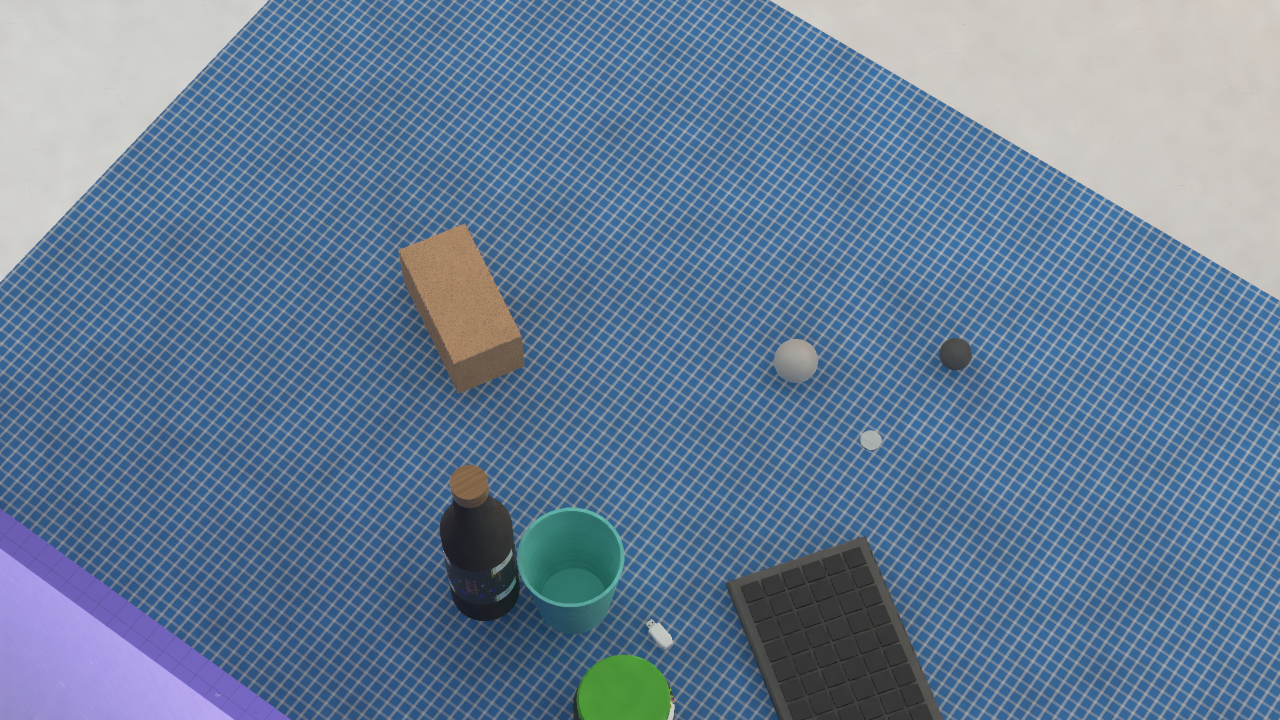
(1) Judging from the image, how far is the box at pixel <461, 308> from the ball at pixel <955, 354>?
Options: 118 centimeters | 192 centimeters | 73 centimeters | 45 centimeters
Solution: 45 centimeters
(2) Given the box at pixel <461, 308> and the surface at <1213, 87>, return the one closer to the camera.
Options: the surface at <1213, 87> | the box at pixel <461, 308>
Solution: the box at pixel <461, 308>
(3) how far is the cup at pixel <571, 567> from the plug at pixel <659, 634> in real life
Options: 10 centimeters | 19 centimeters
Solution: 10 centimeters
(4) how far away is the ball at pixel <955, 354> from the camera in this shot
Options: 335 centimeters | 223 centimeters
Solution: 223 centimeters
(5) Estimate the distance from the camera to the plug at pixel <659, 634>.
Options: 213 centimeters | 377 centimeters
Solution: 213 centimeters
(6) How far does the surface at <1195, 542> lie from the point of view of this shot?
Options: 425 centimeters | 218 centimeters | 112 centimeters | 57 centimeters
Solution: 218 centimeters
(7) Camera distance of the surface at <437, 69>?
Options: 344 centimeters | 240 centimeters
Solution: 240 centimeters
